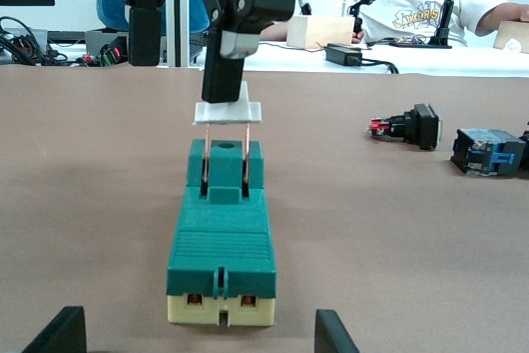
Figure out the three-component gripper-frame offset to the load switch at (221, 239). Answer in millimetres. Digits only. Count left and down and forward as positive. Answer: -8, -38, +6
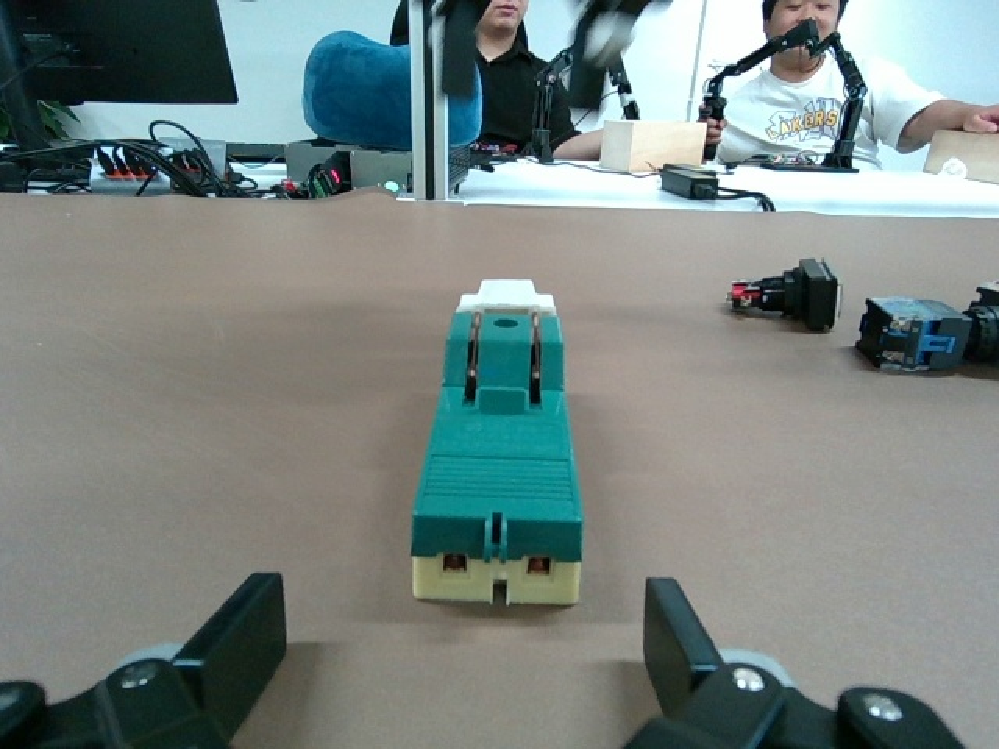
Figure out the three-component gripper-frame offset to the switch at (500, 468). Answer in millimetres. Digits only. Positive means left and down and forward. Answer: -9, -38, +6
